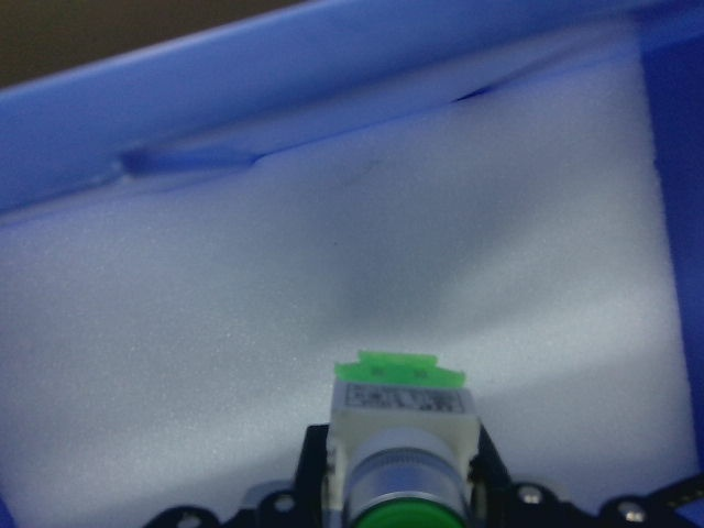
Along the camera's viewing axis, the button at <400, 435> is 13.0 cm out.
The distance separating the button at <400, 435> and the point at <373, 119> is roughly 11.6 cm.
The camera sees the point at <288, 287> at a depth of 21.5 cm.
Comparing the point at <373, 119> and the point at <223, 386>, the more distant object is the point at <223, 386>.
